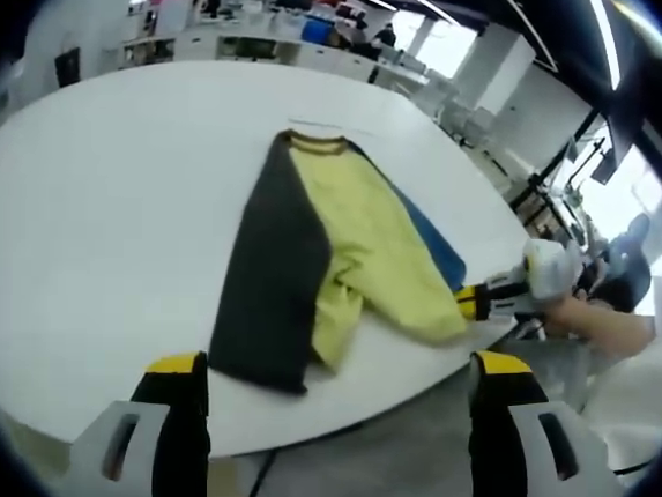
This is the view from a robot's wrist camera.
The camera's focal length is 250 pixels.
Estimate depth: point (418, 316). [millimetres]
274 mm
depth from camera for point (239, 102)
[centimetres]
50.8 cm
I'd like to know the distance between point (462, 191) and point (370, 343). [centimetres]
53.2 cm
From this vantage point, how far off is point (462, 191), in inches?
23.4 in
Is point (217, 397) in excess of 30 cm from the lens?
no
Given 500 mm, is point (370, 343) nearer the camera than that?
yes
